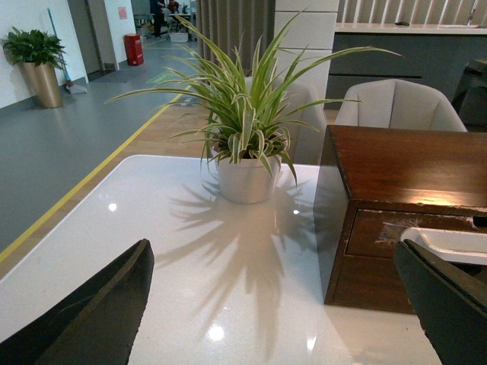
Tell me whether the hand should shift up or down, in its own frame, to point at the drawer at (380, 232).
You'd move down.
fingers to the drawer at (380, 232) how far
About 33.1 cm straight-line.
